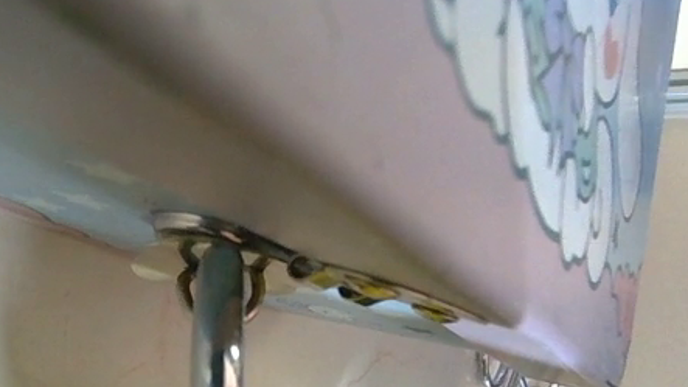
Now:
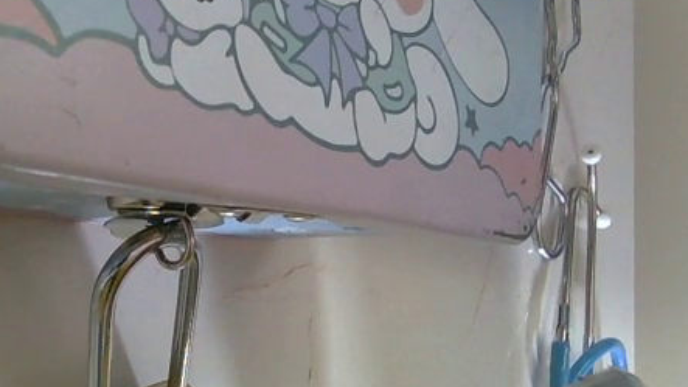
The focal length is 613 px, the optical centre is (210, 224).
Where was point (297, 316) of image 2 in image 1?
out of view
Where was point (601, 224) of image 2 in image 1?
out of view
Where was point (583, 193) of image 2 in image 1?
out of view
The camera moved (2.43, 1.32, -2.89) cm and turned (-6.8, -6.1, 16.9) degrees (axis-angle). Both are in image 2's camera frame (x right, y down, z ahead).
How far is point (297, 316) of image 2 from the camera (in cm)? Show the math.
Same point in image 1: out of view, so can't triangulate
Depth ≈ 19.6 cm
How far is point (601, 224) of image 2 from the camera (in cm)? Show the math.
Same point in image 1: out of view, so can't triangulate
Depth ≈ 42.5 cm
